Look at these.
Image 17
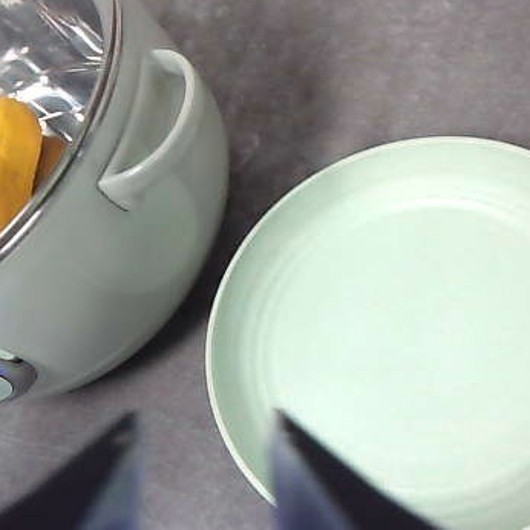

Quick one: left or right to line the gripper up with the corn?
left

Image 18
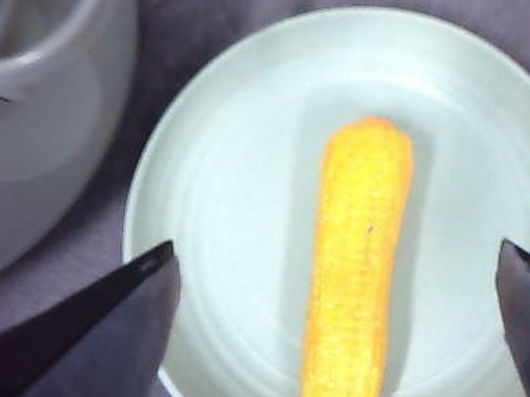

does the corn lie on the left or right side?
right

